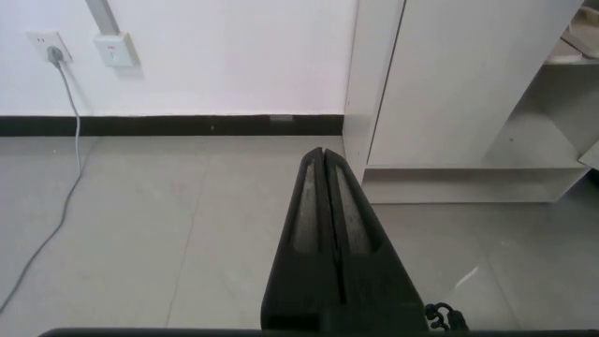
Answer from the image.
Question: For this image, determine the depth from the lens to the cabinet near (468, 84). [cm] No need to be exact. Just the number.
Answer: 52

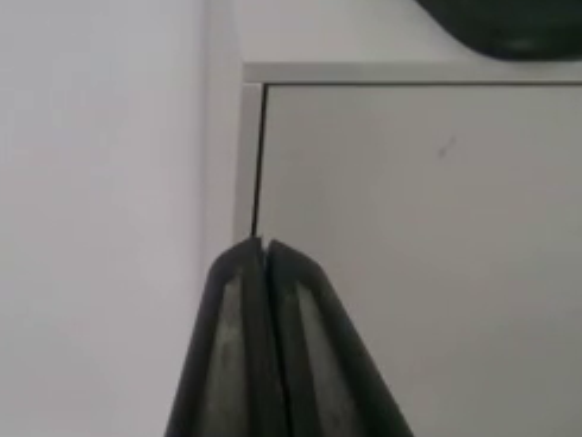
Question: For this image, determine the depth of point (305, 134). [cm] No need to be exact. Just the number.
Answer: 36

